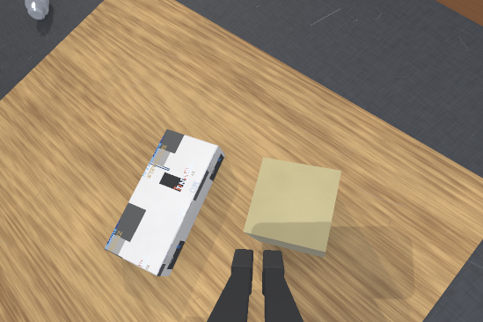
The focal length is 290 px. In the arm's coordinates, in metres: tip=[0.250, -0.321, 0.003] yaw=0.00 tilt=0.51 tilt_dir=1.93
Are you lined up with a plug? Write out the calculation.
Plug: pixel (37, 3)
Spot straight below the gripper: (277, 267)
Error right in the image ≈ -0.302 m
Error up in the image ≈ 0.303 m
Image right, in the arm's axes = (cos(yaw), sin(yaw)) = (cos(0.00), sin(0.00)) = (1.000, 0.000)
Image up, in the arm's axes = (-sin(yaw), cos(yaw)) = (0.000, 1.000)
Move = error right × image right + error up × image up = -0.302 × (1.000, 0.000) + 0.303 × (0.000, 1.000) = (-0.302, 0.303) m
New position = tip + move = (0.250, -0.321) + (-0.302, 0.303) = (-0.052, -0.018) m
Distance to move = √((-0.302)² + 0.303²) = 0.428 m
Lined up (within 0.02 m)? 0.428 ≥ 0.02, so no
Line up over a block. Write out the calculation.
Block: pixel (293, 206)
Spot straight below the gripper: (277, 267)
Error right in the image ≈ 0.016 m
Error up in the image ≈ 0.035 m
Image right, in the arm's axes = (cos(yaw), sin(yaw)) = (cos(0.00), sin(0.00)) = (1.000, 0.000)
Image up, in the arm's axes = (-sin(yaw), cos(yaw)) = (0.000, 1.000)
Move = error right × image right + error up × image up = 0.016 × (1.000, 0.000) + 0.035 × (0.000, 1.000) = (0.016, 0.035) m
New position = tip + move = (0.250, -0.321) + (0.016, 0.035) = (0.266, -0.286) m
Distance to move = √(0.016² + 0.035²) = 0.038 m
Lined up before the move (within 0.02 m)? 0.038 ≥ 0.02, so no
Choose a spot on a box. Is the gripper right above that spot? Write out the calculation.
Box: pixel (165, 202)
Spot straight below the gripper: (277, 267)
Error right in the image ≈ -0.089 m
Error up in the image ≈ 0.046 m
Image right, in the arm's axes = (cos(yaw), sin(yaw)) = (cos(0.00), sin(0.00)) = (1.000, 0.000)
Image up, in the arm's axes = (-sin(yaw), cos(yaw)) = (0.000, 1.000)
Move = error right × image right + error up × image up = -0.089 × (1.000, 0.000) + 0.046 × (0.000, 1.000) = (-0.089, 0.046) m
New position = tip + move = (0.250, -0.321) + (-0.089, 0.046) = (0.161, -0.275) m
Distance to move = √((-0.089)² + 0.046²) = 0.100 m
Lined up (within 0.02 m)? 0.100 ≥ 0.02, so no
